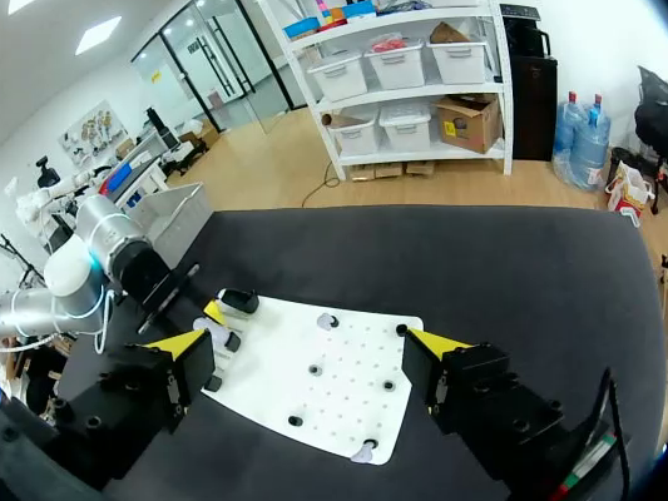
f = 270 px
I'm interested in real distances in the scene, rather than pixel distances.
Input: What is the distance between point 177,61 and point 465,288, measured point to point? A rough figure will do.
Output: approximately 475 centimetres
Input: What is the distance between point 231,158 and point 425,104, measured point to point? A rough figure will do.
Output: approximately 238 centimetres
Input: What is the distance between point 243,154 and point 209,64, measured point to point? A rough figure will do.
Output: approximately 185 centimetres
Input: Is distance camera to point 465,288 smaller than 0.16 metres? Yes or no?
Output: no
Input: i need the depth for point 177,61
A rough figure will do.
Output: approximately 285 centimetres
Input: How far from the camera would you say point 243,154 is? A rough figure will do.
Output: approximately 282 centimetres
